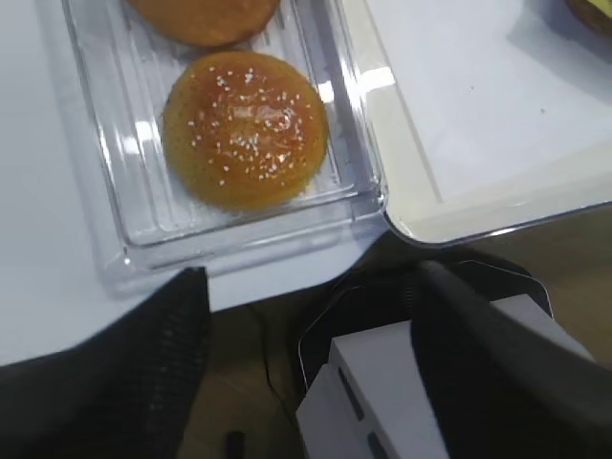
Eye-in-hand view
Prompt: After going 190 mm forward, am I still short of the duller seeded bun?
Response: No

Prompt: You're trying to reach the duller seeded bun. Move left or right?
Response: left

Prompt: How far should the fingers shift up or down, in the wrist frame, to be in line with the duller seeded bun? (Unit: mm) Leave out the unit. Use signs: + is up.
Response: 24

